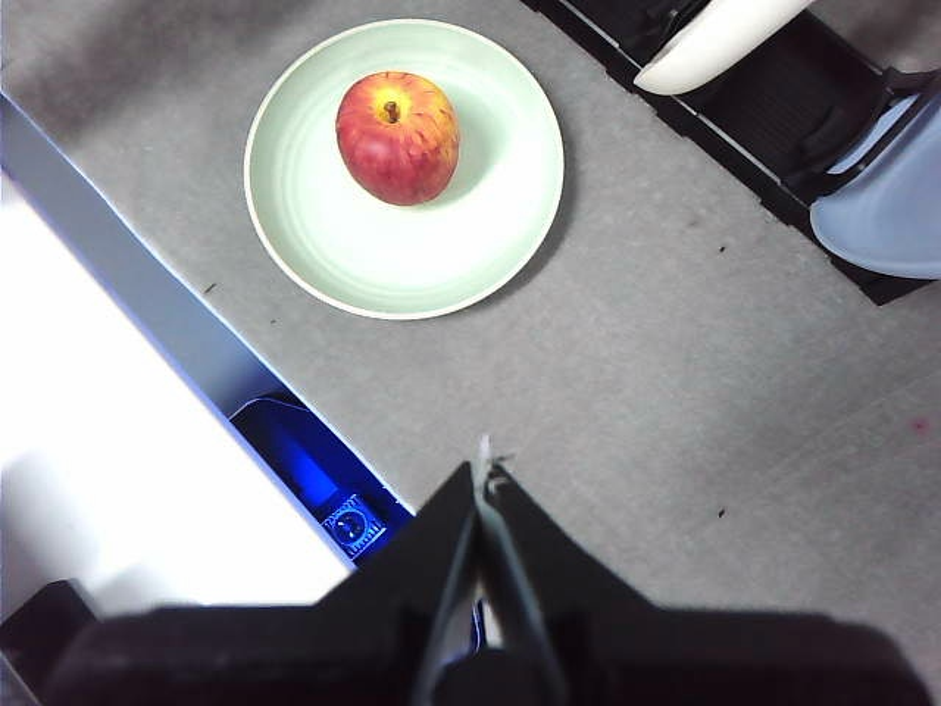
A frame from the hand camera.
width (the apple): 7 centimetres.
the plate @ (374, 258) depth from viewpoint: 43 centimetres.
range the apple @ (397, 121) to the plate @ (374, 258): 9 centimetres.
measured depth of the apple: 38 centimetres.
